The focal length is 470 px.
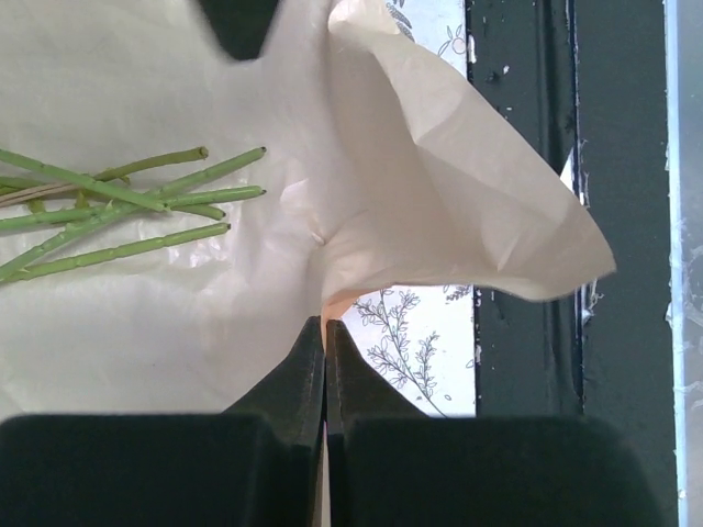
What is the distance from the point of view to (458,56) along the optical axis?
0.255 m

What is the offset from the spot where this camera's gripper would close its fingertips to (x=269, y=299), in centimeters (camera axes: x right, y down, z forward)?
(-3.4, -0.3, 8.5)

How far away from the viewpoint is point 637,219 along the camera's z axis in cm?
27.1

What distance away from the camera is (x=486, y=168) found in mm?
136

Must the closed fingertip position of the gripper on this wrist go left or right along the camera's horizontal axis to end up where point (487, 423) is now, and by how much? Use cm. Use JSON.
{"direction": "right", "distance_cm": 1.7}

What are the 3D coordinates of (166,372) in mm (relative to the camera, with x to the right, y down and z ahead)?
(-89, 52, 223)

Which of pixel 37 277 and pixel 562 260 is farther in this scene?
pixel 37 277

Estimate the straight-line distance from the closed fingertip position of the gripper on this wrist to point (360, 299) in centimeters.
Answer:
9.4

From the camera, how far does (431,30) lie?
252 mm

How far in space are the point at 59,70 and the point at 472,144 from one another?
19.5 cm

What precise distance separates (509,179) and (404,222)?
4.7 cm

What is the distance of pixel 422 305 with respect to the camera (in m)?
0.249

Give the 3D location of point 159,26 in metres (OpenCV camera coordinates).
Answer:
(-0.092, -0.114, 0.223)

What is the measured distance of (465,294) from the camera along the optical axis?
0.833 ft

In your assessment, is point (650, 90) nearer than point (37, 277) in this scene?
No

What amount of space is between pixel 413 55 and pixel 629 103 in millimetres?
171

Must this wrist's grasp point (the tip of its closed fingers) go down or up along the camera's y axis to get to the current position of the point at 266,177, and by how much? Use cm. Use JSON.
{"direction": "up", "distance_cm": 6.3}

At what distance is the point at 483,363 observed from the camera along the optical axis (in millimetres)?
255

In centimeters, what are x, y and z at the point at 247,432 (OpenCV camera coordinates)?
(-0.8, 1.3, 3.5)

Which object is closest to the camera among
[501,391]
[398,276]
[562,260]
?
[562,260]

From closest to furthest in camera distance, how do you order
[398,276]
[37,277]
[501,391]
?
1. [398,276]
2. [37,277]
3. [501,391]

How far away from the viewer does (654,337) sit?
0.273m

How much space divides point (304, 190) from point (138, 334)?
10.6 cm

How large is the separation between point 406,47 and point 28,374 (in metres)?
0.217

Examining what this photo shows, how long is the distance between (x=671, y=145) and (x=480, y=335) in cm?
15.9

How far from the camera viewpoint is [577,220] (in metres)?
0.120

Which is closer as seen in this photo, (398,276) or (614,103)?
(398,276)
